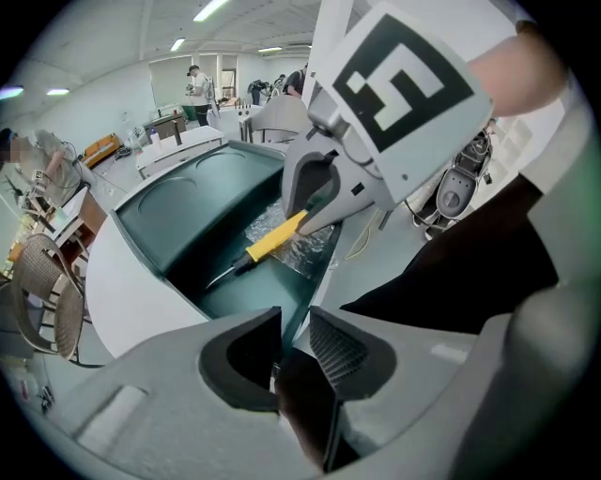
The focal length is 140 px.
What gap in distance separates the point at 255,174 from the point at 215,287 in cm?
16.0

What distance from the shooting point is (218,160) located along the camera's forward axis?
203 millimetres

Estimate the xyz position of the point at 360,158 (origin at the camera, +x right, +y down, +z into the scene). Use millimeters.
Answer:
(44, -55, 86)

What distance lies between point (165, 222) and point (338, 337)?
188 mm

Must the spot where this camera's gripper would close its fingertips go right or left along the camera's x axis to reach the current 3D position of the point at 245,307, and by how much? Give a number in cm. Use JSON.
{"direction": "left", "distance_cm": 6.6}

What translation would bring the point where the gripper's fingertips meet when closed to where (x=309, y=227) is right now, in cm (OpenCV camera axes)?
(0.7, -6.6, 5.2)

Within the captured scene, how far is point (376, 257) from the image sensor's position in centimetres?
107.7

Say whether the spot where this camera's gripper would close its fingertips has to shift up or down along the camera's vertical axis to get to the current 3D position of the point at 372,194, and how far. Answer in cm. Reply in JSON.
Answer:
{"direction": "up", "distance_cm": 8.7}

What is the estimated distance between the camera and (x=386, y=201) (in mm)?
93

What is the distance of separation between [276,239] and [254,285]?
62 millimetres

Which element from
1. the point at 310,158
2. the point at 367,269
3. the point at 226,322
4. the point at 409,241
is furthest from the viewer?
the point at 409,241

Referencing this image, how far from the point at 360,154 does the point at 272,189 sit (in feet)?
0.527

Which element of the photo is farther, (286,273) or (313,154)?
(286,273)

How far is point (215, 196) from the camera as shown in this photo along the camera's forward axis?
0.154 meters

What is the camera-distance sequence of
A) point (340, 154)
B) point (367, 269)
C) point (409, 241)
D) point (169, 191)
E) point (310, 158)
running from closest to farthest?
point (340, 154), point (310, 158), point (169, 191), point (367, 269), point (409, 241)

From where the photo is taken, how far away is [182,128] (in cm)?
191.3

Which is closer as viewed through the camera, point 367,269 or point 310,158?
point 310,158

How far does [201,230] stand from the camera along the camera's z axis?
0.124m

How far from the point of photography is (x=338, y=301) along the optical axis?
33.53 inches

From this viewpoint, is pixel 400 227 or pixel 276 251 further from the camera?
pixel 400 227

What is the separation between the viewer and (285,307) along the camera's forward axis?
156 mm

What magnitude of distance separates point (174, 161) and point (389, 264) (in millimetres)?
1894

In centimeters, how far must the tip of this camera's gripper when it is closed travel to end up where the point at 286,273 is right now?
7.3

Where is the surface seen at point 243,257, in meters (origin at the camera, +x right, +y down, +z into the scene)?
(-0.061, 0.023, 0.159)

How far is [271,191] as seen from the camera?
0.224 m

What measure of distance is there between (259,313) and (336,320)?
0.177ft

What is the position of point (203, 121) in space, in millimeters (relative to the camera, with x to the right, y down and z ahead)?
(-2156, -2719, 2373)
